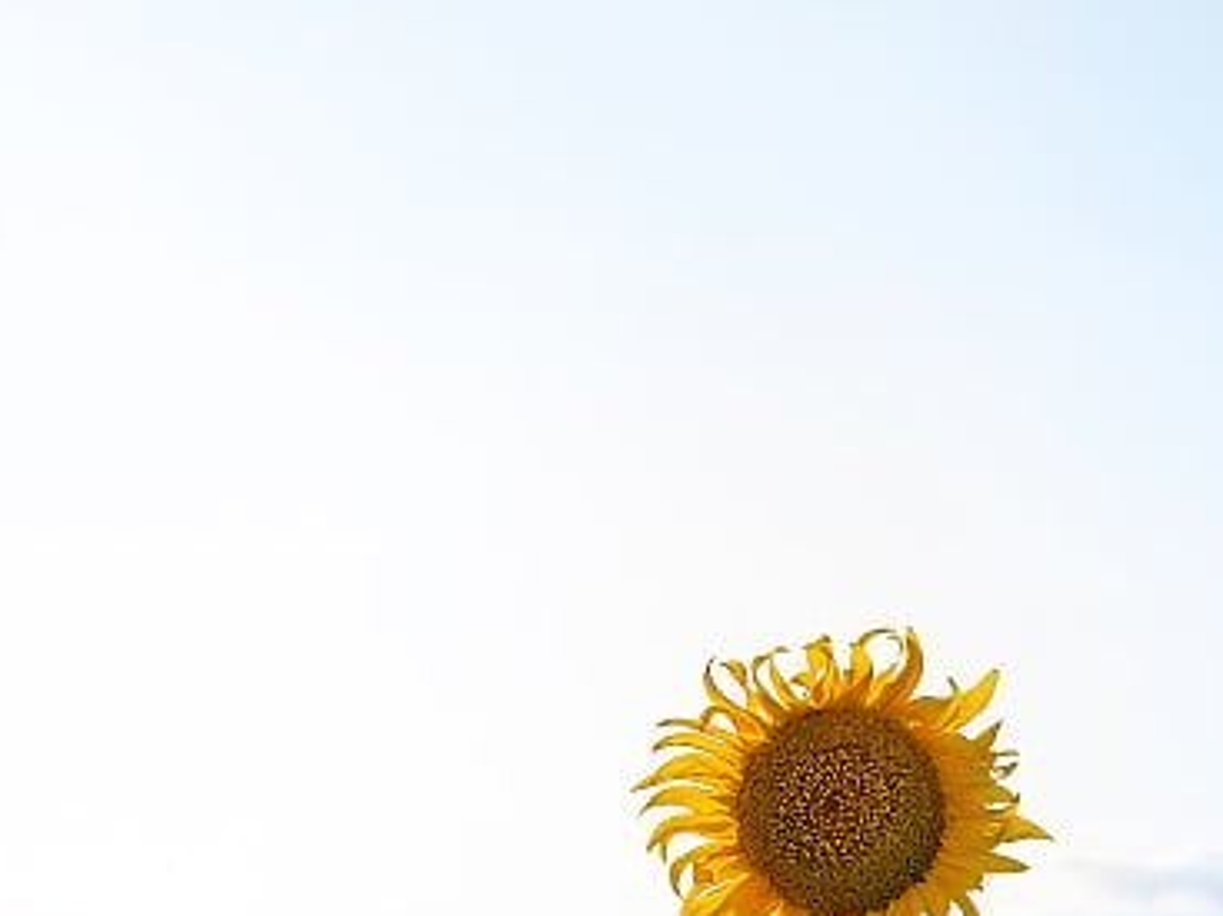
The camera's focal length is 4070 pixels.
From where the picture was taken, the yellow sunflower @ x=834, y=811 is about 246 cm away.
